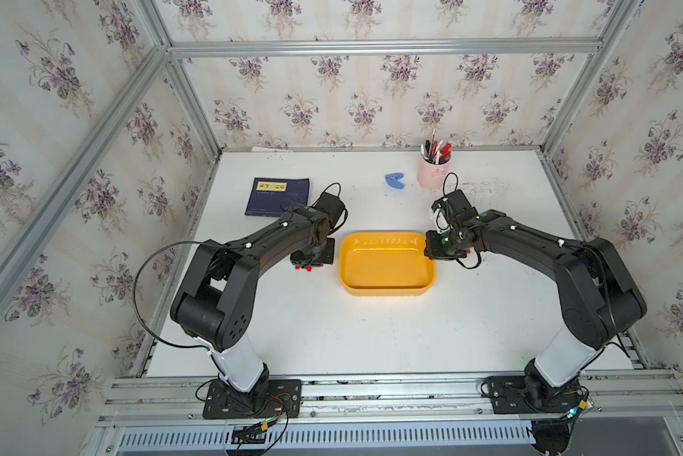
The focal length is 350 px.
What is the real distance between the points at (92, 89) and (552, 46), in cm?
113.5
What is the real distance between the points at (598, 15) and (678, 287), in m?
0.701
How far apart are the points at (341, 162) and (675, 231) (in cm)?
92.0
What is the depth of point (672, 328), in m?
0.793
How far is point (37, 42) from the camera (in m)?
0.608
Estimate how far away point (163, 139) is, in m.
0.973
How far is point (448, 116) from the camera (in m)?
1.186
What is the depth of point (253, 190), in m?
1.096
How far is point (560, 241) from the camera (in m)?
0.529
